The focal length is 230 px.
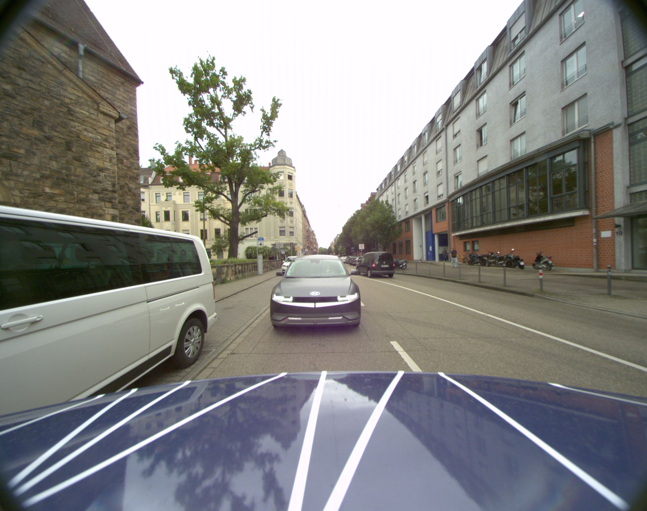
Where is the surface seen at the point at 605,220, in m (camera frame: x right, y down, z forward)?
(12.60, -1.66, 10.21)

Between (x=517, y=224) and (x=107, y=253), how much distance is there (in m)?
20.4

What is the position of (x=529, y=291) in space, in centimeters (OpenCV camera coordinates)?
(809, 134, 900)

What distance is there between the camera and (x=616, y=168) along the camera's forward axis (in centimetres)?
1090

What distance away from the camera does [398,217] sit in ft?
141

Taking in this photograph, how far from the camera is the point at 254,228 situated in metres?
43.0

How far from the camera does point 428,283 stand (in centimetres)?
1320

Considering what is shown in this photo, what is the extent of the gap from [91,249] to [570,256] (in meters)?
19.7

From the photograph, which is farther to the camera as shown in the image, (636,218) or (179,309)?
(636,218)

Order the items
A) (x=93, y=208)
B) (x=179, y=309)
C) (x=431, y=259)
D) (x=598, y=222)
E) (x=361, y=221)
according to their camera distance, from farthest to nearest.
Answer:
(x=361, y=221) → (x=431, y=259) → (x=598, y=222) → (x=93, y=208) → (x=179, y=309)

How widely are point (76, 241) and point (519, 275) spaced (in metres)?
18.1

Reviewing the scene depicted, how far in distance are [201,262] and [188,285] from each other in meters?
0.52

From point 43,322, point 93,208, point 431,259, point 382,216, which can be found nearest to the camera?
point 43,322

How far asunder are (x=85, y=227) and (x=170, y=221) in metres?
40.7

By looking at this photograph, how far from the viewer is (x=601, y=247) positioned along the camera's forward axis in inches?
457

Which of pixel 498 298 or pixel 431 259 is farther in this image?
pixel 431 259

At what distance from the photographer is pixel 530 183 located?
1680 centimetres

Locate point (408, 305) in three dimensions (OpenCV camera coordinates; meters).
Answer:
(2.80, 1.59, 7.59)

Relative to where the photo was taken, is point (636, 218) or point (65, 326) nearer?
point (65, 326)

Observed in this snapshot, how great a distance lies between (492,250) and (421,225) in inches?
687

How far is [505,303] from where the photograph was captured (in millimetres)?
7660

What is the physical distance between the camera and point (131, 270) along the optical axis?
8.00ft

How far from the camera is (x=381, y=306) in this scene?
24.7 ft
